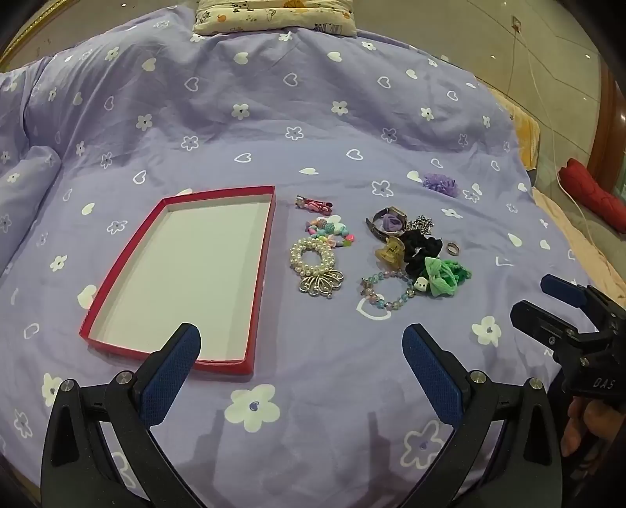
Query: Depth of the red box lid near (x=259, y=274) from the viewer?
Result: Roughly 242 mm.
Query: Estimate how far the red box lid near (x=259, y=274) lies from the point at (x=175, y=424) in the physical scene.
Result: Roughly 164 mm.
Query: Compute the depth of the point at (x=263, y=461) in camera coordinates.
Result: That's 119 mm.
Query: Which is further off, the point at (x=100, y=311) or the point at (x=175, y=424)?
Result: The more distant is the point at (x=100, y=311).
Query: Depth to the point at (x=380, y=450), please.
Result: 127 mm from the camera.
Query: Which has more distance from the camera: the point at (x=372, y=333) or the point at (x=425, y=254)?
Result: It would be the point at (x=425, y=254).
